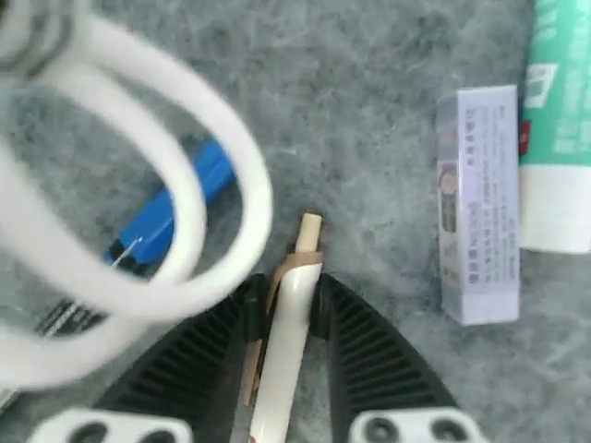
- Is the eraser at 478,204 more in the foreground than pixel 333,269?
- yes
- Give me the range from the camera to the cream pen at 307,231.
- ~13.7 cm
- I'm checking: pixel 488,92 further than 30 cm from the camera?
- no
